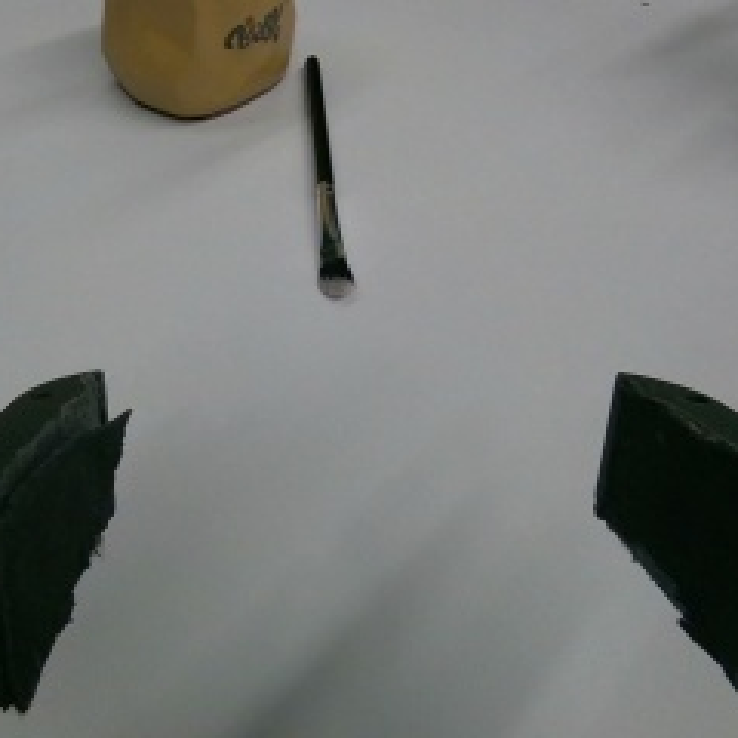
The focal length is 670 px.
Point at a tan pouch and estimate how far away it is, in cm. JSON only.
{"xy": [195, 53], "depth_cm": 25.9}
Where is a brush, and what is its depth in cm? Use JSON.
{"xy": [336, 275], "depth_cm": 23.1}
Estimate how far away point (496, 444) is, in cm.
19.4
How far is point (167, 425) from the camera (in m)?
0.190
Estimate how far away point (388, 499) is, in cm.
18.1
